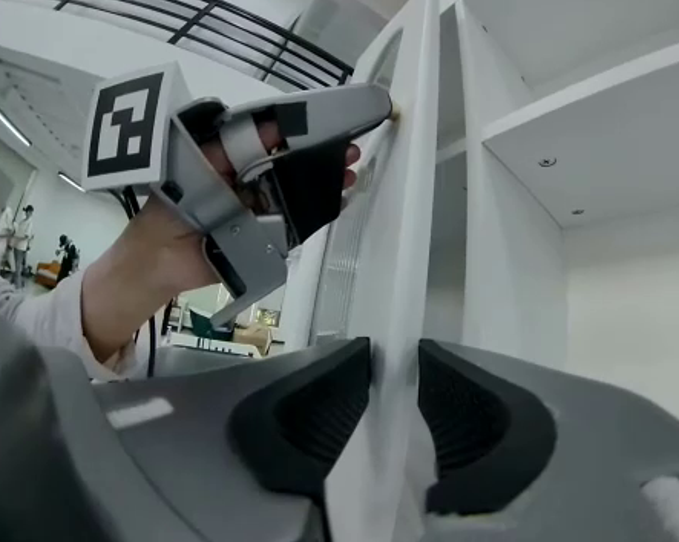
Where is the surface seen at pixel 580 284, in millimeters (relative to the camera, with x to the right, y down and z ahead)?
(302, 31, 201)

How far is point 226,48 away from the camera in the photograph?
1522 millimetres

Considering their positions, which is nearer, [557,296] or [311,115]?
[311,115]

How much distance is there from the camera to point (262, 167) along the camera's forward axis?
0.125 meters

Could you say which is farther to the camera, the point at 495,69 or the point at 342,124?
the point at 495,69

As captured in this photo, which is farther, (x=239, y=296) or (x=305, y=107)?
(x=239, y=296)

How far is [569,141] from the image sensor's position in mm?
97

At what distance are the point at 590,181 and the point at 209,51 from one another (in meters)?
2.756

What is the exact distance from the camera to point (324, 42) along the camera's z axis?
8.237 feet

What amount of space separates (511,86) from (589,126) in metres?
0.194

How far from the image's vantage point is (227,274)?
0.144 meters

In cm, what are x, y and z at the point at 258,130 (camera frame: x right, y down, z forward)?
(-4.7, -7.4, 11.3)

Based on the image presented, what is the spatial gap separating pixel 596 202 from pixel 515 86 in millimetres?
208

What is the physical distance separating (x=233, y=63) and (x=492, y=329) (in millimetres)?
2638

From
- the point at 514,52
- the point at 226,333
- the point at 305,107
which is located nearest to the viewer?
the point at 305,107

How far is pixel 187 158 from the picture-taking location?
0.316ft

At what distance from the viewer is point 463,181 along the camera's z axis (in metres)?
0.195

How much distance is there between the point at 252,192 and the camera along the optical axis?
14.9 centimetres

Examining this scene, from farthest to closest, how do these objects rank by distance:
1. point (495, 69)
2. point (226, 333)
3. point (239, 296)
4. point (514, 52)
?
1. point (226, 333)
2. point (514, 52)
3. point (495, 69)
4. point (239, 296)

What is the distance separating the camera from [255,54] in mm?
1645

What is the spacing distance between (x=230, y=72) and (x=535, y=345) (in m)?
2.110

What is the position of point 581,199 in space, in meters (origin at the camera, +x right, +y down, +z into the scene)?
(0.249, -0.066, 0.151)
